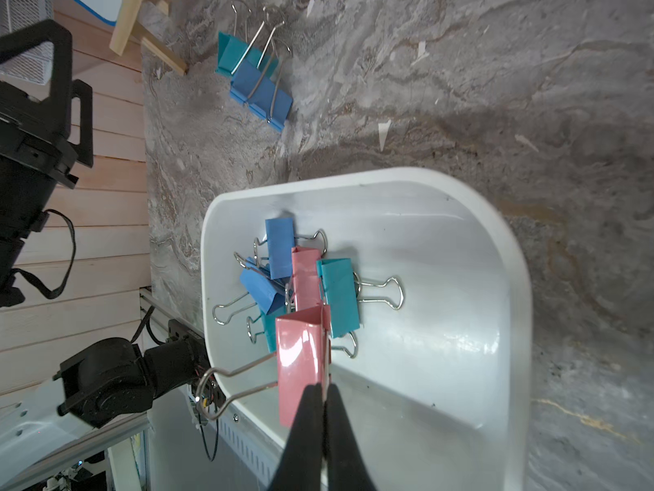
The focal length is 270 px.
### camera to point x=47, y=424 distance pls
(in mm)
300 millimetres, roughly.

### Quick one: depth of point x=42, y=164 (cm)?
Roughly 21.2 centimetres.

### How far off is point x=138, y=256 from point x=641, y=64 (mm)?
~786 millimetres

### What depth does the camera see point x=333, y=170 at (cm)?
Around 22.5 centimetres.

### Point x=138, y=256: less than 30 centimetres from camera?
no

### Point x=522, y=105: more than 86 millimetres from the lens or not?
yes

